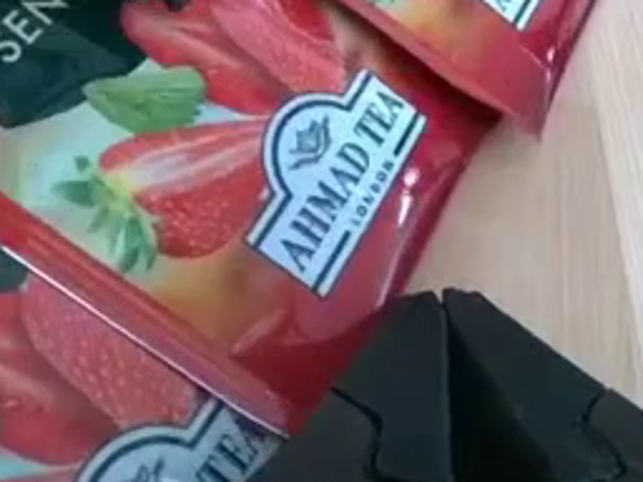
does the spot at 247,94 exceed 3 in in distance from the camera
yes
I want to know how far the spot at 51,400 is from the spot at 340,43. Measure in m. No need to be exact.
Estimated: 0.06 m.
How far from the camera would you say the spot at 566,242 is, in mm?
About 116 mm from the camera.
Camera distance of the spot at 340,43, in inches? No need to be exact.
4 in, roughly.
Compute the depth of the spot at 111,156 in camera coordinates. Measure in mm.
I'd estimate 99 mm.
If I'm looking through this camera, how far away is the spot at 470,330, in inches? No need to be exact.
I'd estimate 4 in.
